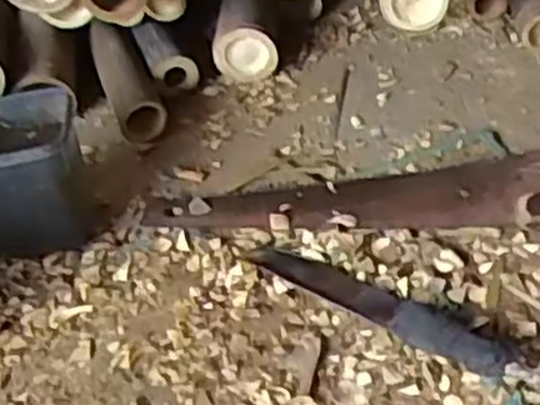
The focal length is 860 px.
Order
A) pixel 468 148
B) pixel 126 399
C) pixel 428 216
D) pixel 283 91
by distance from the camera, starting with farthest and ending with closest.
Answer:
pixel 283 91, pixel 468 148, pixel 428 216, pixel 126 399

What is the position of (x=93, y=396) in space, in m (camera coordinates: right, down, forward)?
(-0.140, 0.154, 0.698)

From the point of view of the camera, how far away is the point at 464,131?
883mm

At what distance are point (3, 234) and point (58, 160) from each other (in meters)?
0.115

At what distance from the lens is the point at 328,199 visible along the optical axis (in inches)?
32.60

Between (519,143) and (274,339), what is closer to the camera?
(274,339)

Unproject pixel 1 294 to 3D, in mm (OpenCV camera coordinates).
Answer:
(-243, 83, 793)

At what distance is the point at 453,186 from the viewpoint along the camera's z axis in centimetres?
81.6

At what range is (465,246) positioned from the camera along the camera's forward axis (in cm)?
76.0

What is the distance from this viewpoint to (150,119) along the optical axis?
3.057 ft

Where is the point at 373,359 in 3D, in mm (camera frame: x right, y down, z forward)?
(83, 125, 690)

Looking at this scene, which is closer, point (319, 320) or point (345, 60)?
point (319, 320)

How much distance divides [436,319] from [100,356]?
27.9 cm

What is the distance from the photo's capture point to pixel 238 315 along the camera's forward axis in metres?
0.739

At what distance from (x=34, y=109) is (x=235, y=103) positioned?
0.231 metres

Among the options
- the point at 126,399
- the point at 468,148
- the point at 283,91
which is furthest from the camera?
the point at 283,91

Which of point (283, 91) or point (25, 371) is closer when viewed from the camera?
point (25, 371)

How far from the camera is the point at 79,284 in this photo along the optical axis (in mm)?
782

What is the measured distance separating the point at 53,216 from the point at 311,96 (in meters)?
0.323

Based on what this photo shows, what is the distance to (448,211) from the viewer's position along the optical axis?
2.583 feet

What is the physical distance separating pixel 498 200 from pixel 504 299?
4.38 inches

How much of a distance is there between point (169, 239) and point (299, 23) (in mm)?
385

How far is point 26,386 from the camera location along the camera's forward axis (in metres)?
0.716
